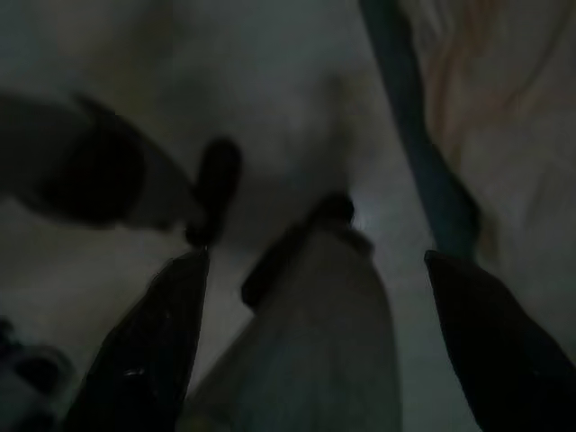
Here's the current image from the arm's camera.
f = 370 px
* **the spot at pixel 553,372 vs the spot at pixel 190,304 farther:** the spot at pixel 190,304
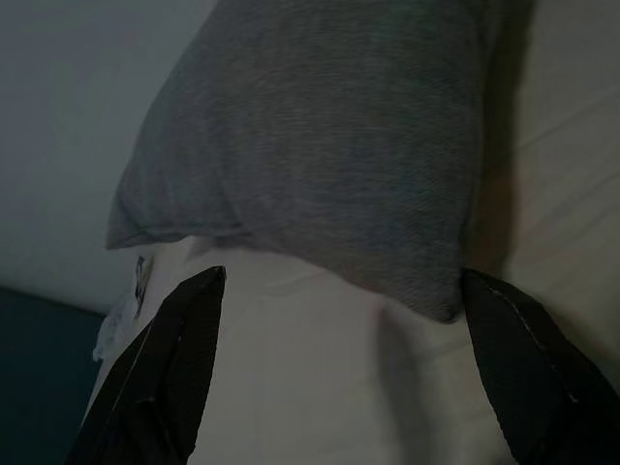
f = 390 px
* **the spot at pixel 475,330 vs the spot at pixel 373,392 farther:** the spot at pixel 373,392
